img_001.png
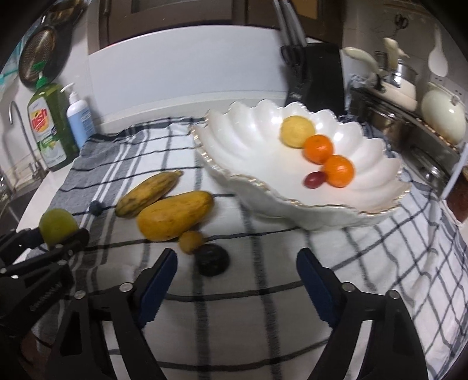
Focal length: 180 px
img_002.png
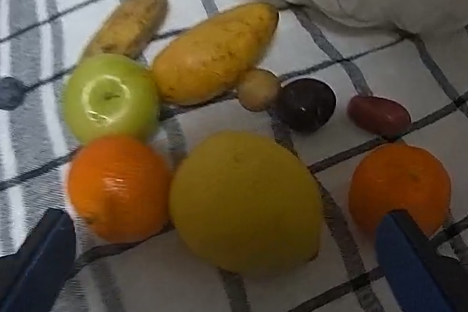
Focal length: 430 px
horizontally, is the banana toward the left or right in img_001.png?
left

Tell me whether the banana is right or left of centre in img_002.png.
left

